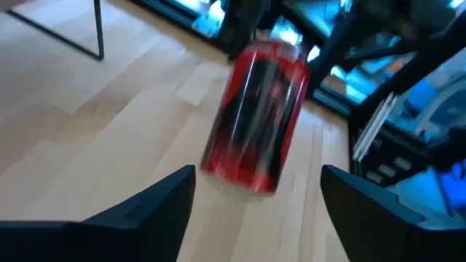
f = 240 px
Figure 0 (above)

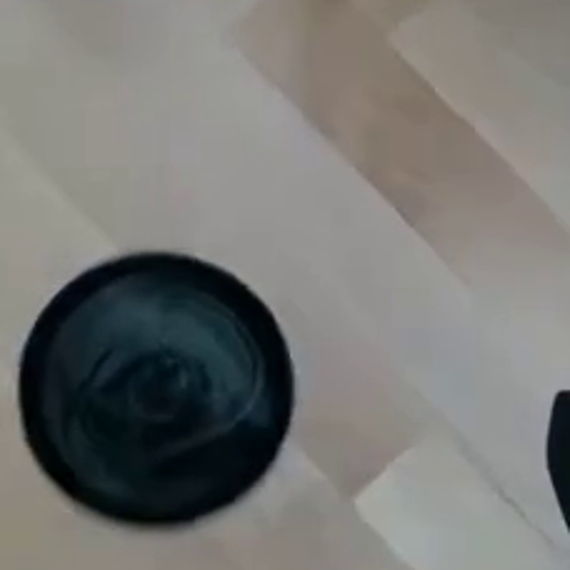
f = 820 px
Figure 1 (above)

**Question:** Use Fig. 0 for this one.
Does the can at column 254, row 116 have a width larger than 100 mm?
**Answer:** nope

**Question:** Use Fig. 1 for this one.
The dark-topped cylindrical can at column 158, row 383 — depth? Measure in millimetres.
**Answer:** 315 mm

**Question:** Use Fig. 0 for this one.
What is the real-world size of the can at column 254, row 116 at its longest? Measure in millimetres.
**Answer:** 112 mm

